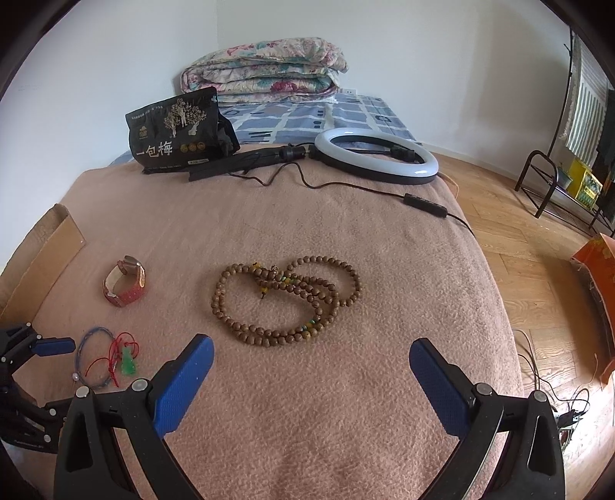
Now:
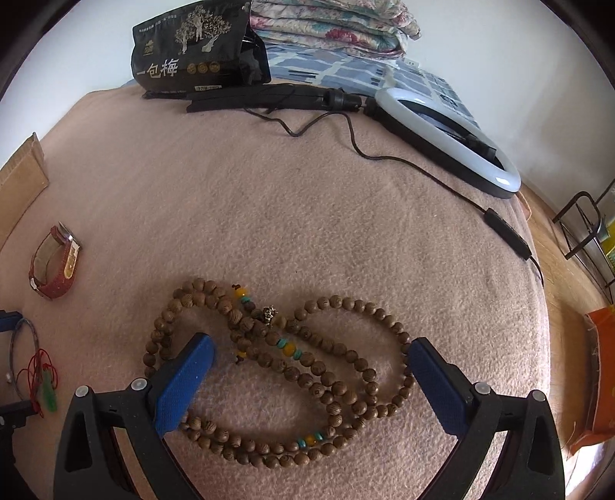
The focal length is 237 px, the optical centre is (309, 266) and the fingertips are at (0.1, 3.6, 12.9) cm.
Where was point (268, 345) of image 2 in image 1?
[277, 284]
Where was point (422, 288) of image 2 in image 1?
[355, 246]
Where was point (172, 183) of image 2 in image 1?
[200, 226]
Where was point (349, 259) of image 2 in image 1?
[310, 242]
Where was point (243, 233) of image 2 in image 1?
[251, 242]
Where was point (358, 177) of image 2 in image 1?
[309, 201]
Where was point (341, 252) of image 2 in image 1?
[305, 240]
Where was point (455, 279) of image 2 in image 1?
[379, 239]
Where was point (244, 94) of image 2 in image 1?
[226, 163]
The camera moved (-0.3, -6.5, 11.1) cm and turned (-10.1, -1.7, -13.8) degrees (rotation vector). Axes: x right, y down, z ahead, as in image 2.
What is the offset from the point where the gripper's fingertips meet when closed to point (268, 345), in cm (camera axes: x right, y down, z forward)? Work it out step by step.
Match in image 1: (277, 284)
Lens distortion: small
With the camera's turn undone = (277, 284) rotated by (10.1, 1.7, 13.8) degrees = (286, 235)
Disparity in y = 235 − 345 = -110 px
Pixels from centre = 235 − 266 = -31 px
Depth = (focal length × move down − pixels from centre × move ahead) ÷ disparity = (237 × (-6.5) − (-31) × 11.1) ÷ (-110) = (-1540.5 − (-344.1)) ÷ (-110) = -1196.4 ÷ (-110) = 10.9 cm
Right of the camera ≈ -2.0 cm
Down from the camera ≈ 3.8 cm
From the fingertips = (right, down, depth) − fingertips = (-2.0, 3.8, 10.9) − (0.1, 3.6, 12.9) = (-2.1, 0.2, -2.0) cm
Between the fingers? maybe
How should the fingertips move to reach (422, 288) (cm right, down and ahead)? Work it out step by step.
Match in image 1: (355, 246)
Lens distortion: small
With the camera's turn undone = (355, 246) rotated by (10.1, 1.7, 13.8) degrees = (372, 216)
Disparity in y = 216 − 288 = -72 px
Pixels from centre = 216 − 266 = -50 px
Depth = (focal length × move down − pixels from centre × move ahead) ÷ disparity = (237 × (-6.5) − (-50) × 11.1) ÷ (-72) = (-1540.5 − (-555)) ÷ (-72) = -985.5 ÷ (-72) = 13.7 cm
Right of the camera ≈ 7.1 cm
Down from the camera ≈ 1.4 cm
From the fingertips = (right, down, depth) − fingertips = (7.1, 1.4, 13.7) − (0.1, 3.6, 12.9) = (7.0, -2.2, 0.8) cm
Between the fingers? no
